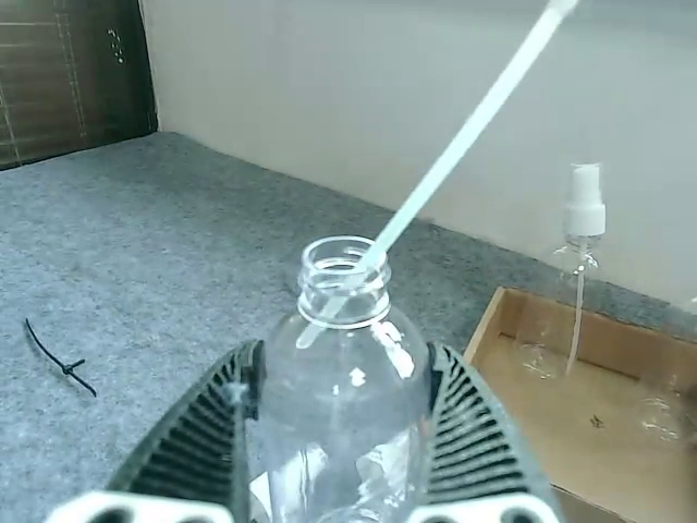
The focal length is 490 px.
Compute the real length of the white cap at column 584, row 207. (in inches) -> 1.6 inches.
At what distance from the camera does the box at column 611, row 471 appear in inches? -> 10.9 inches.
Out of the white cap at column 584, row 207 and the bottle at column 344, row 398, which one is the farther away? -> The white cap.
